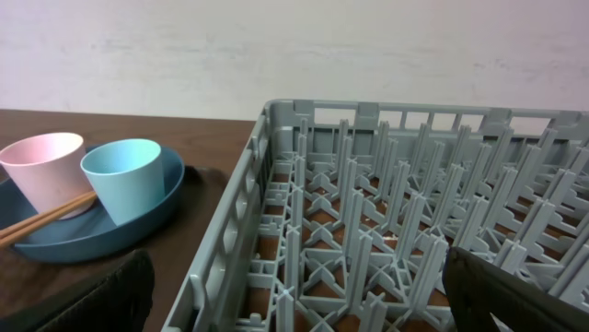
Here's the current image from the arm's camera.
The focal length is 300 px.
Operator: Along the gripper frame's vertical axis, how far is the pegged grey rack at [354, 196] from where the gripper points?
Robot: It's 6.4 cm down in the gripper's frame.
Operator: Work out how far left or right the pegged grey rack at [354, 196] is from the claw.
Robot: My estimate is 5.5 cm to the right.
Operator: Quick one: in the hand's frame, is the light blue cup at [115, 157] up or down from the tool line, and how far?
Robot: Shift 5.8 cm down.
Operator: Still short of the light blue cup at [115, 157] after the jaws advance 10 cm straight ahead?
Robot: Yes
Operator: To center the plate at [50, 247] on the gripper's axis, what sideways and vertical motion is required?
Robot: It's 21.6 cm to the left and 10.5 cm down.
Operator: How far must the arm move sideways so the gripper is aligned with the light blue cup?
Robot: Maybe 19.8 cm to the left.
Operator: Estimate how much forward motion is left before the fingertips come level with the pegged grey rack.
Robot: Still 15.7 cm.
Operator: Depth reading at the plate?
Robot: That's 26.3 cm.
